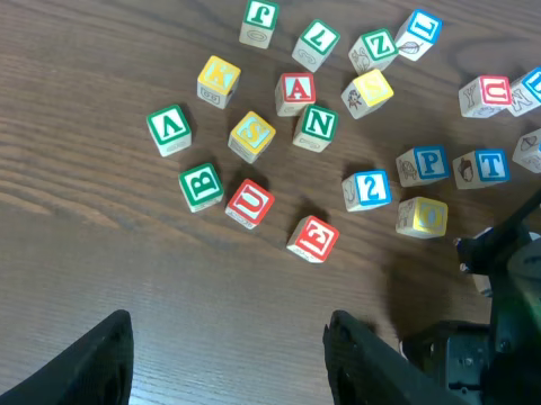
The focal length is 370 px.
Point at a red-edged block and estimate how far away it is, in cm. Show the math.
Location: (251, 201)
Endpoints: (238, 221), (261, 187)
Apparent size = √((261 - 238)² + (221 - 187)²) = 41 px
Real size ≈ 3.4 cm
Distance from the camera = focal length × real size / apparent size = 370 × 3.4 / 41 = 30.7 cm
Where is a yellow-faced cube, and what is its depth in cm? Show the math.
Location: (422, 212)
Endpoints: (419, 238), (425, 198)
Apparent size = √((425 - 419)² + (238 - 198)²) = 40 px
Real size ≈ 3.6 cm
Distance from the camera = focal length × real size / apparent size = 370 × 3.6 / 40 = 33.3 cm
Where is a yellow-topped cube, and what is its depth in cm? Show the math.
Location: (251, 134)
Endpoints: (237, 152), (265, 120)
Apparent size = √((265 - 237)² + (152 - 120)²) = 43 px
Real size ≈ 3.8 cm
Distance from the camera = focal length × real size / apparent size = 370 × 3.8 / 43 = 32.7 cm
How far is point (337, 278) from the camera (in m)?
0.331
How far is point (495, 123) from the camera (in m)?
0.376
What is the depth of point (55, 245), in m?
0.316
